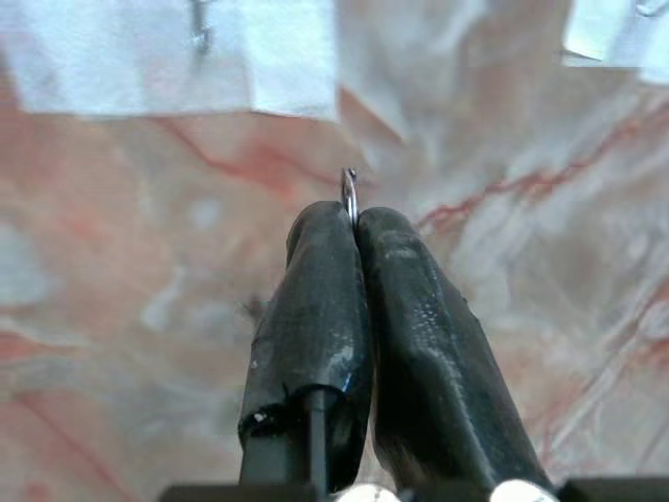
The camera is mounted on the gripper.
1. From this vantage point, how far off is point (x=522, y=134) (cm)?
The depth is 20.0 centimeters.
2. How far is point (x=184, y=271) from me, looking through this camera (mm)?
Close to 159 millimeters.
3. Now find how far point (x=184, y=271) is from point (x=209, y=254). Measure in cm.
~1.1 centimeters
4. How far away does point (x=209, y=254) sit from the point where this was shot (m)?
About 0.161 meters.
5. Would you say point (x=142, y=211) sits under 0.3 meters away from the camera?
Yep.
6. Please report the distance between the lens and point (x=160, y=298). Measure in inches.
Looks like 6.3 inches.
